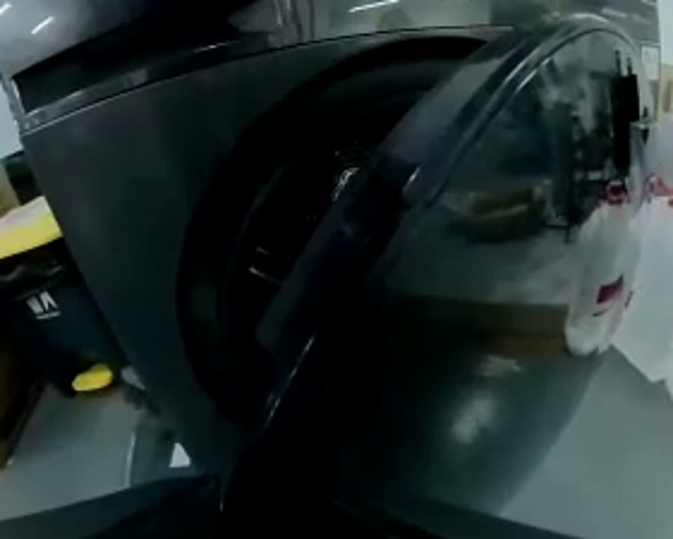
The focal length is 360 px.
[request] Assess if the spot at (x=432, y=77) is at a larger distance from the camera than the yellow-lidded bin at (x=58, y=255). (yes/no)
[reply] no
[request] Measure the spot at (x=135, y=461) to the yellow-lidded bin at (x=58, y=255), straight line. (in centimeters)
[reply] Measured point to point, the spot at (x=135, y=461) and the yellow-lidded bin at (x=58, y=255) are 48.1cm apart.
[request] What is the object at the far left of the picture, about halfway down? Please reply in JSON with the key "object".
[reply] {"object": "bin"}
[request] Next, the distance between the spot at (x=116, y=228) and the spot at (x=329, y=37). (in centimeters)
[reply] Between the spot at (x=116, y=228) and the spot at (x=329, y=37), the distance is 19.5cm.
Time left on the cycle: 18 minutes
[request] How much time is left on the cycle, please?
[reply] There are 18 minutes left on the cycle.
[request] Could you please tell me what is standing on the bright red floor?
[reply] The floor is actually grey, not bright red.
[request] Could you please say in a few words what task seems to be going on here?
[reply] Loading or unloading a front-loading washing machine
